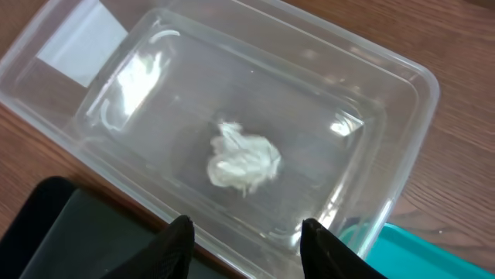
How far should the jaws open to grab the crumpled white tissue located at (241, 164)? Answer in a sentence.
The crumpled white tissue located at (241, 164) is approximately 7.2 centimetres in width.
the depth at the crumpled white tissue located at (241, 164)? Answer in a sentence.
The crumpled white tissue located at (241, 164) is at a depth of 25.4 centimetres.
